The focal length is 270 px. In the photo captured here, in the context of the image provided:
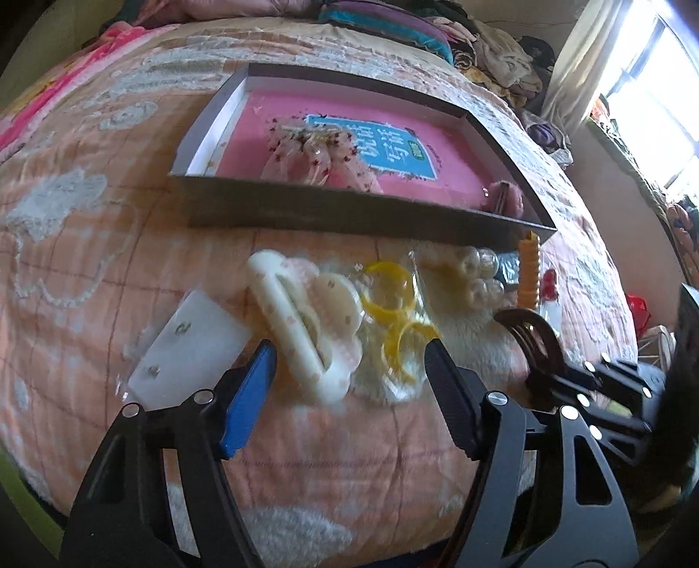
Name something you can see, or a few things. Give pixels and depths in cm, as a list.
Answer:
- comb (533, 332): 15.5 cm
- white flowered hair clip (306, 323): 11.6 cm
- white card (188, 349): 10.6 cm
- floral scrunchie (315, 153): 15.7 cm
- pink pompom (503, 199): 20.7 cm
- shallow grey box (349, 218): 15.8 cm

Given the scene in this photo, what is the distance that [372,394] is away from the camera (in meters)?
0.13

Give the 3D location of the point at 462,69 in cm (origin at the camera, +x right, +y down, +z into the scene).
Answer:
(66.4, -122.5, 111.5)

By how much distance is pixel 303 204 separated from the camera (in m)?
0.14

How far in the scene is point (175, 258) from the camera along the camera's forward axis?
0.429 feet

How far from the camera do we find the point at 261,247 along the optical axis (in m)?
0.15

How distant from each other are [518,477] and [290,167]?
18.0 cm

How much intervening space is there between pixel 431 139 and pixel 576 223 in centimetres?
29.8

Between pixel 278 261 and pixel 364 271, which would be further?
pixel 364 271

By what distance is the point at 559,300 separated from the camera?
20.4 centimetres

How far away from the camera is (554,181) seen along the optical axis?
0.38 metres

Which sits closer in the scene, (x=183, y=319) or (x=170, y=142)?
(x=183, y=319)

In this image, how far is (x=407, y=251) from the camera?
18.1cm

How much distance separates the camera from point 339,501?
0.10m

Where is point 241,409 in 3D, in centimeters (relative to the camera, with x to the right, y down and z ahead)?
(-3.4, 4.2, 7.4)

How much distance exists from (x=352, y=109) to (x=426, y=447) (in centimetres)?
32.4

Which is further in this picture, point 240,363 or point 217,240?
point 217,240

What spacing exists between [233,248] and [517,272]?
7.96 inches
